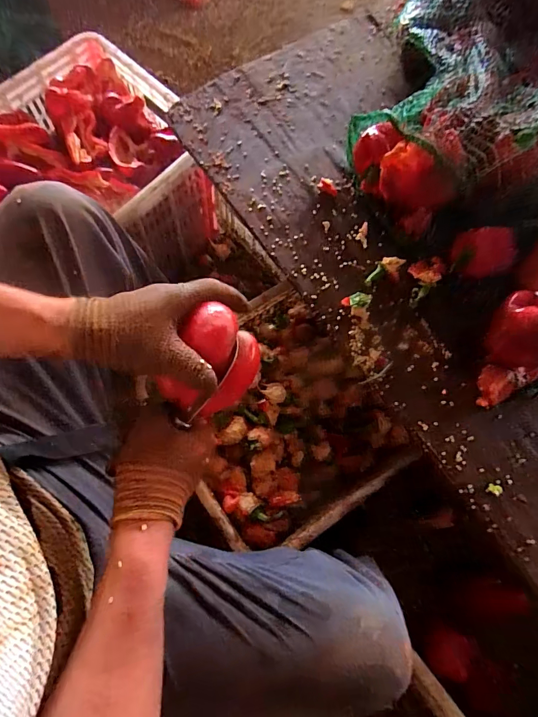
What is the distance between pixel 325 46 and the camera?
0.691 metres

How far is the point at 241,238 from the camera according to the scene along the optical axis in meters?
0.896

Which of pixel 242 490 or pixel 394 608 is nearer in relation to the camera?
pixel 394 608

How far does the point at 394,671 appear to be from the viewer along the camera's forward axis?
314 millimetres

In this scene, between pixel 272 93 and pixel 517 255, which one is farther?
pixel 272 93

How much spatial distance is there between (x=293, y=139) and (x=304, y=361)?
0.355 metres

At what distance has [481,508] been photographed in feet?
1.599

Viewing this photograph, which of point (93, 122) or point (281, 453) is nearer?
point (281, 453)

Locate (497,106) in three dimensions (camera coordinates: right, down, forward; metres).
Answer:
(0.296, -0.325, 0.529)

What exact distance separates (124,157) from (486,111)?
568mm

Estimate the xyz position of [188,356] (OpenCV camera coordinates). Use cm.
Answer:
(-6.7, 0.0, 31.4)

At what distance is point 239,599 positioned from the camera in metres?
0.362

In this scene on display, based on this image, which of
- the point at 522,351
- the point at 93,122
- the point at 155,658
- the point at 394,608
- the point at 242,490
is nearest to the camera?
the point at 155,658

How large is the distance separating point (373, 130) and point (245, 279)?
467mm

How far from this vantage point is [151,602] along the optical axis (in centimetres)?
26.6

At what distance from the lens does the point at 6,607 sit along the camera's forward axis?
0.231m

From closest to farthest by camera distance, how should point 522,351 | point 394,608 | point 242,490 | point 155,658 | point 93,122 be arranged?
point 155,658 → point 394,608 → point 522,351 → point 242,490 → point 93,122

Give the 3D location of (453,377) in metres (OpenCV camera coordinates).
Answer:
(0.256, 0.030, 0.535)

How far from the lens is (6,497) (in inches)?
10.89

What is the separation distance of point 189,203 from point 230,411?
0.456 metres

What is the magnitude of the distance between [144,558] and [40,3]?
1.818 m

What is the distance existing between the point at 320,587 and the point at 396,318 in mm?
368

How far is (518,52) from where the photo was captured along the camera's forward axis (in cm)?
60.2
